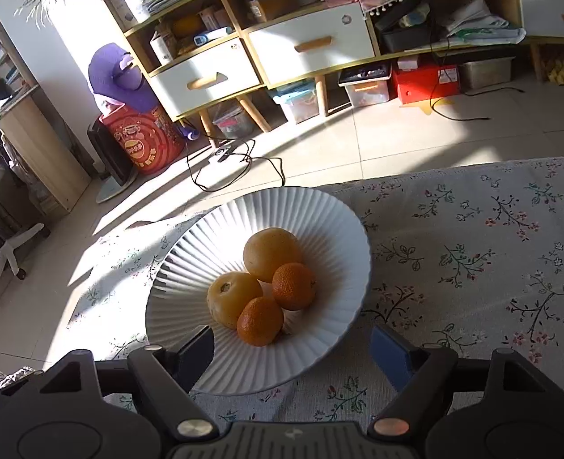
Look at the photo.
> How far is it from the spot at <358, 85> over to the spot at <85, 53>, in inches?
Around 48.0 inches, point to point.
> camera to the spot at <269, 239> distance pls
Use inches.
It's about 10.9 inches away.
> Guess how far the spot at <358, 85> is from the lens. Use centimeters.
Around 104.1 centimeters.
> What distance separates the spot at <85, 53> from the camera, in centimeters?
118.5 centimeters, roughly.
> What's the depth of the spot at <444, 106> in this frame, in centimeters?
I'd estimate 95.1 centimeters.
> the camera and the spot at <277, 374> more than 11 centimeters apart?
Yes.
